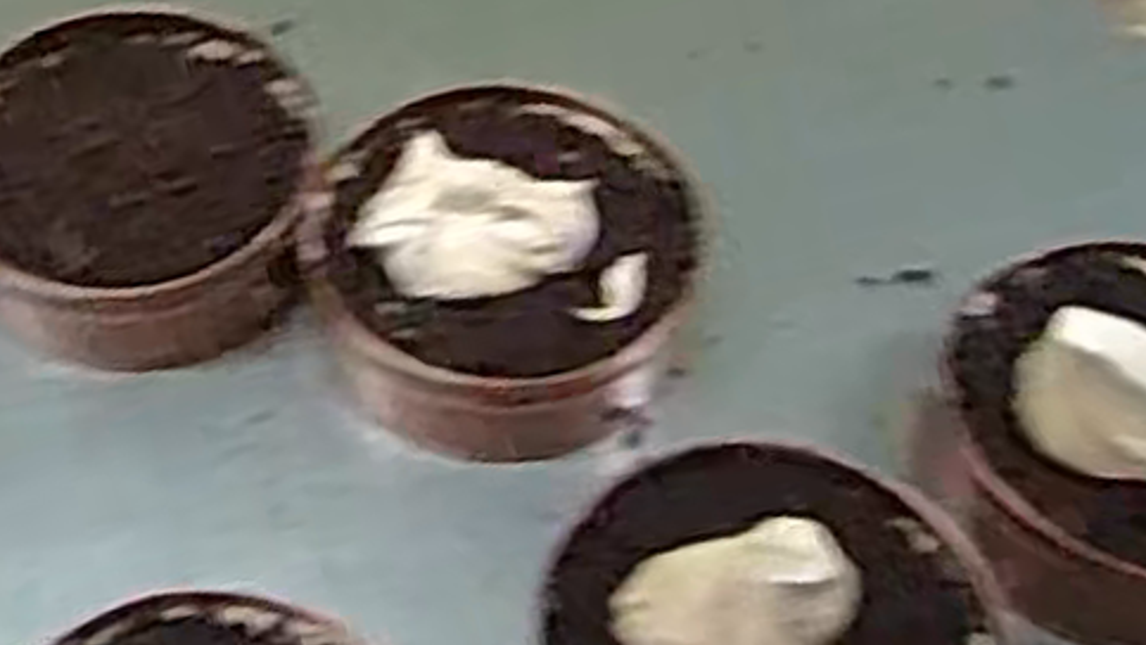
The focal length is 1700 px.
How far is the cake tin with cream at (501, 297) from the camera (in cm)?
66.7
